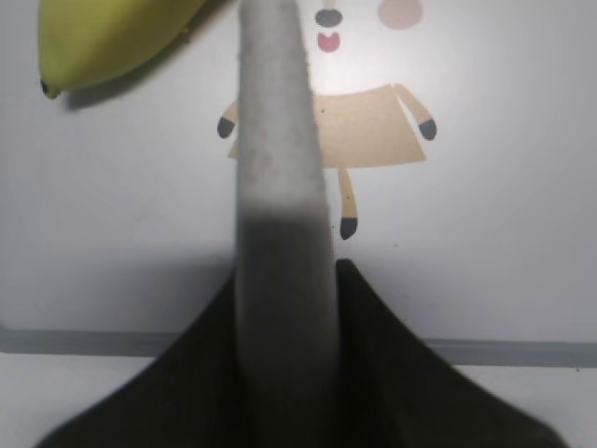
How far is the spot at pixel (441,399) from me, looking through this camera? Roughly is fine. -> I'd estimate 7 cm.
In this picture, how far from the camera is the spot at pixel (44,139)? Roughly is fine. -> Roughly 14 cm from the viewpoint.
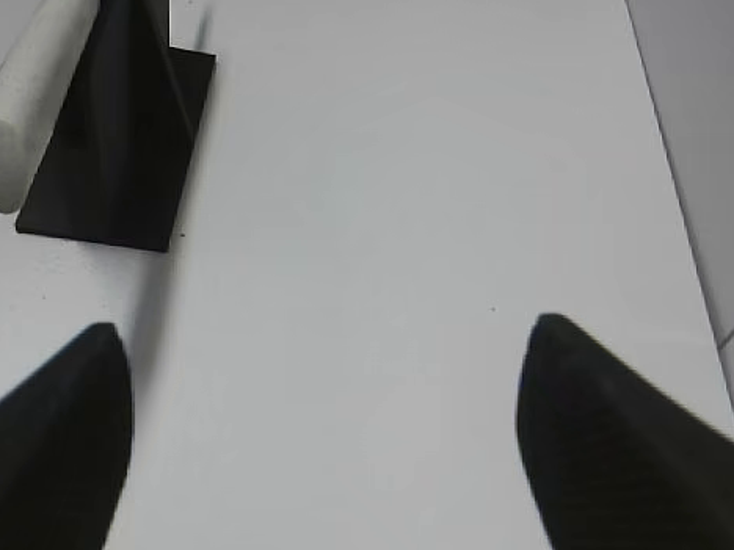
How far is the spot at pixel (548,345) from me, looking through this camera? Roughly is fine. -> I'd estimate 11 cm.
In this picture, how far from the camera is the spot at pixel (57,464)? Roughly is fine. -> Roughly 9 cm from the viewpoint.
